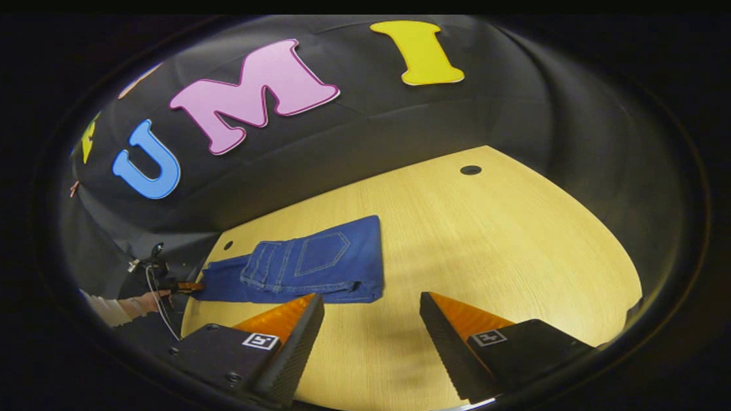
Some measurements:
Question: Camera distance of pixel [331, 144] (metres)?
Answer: Estimated at 0.504 metres.

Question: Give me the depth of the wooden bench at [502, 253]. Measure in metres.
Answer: Looks like 0.244 metres.

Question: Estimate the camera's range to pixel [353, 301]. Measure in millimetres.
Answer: Pixel [353, 301] sits about 281 millimetres away.

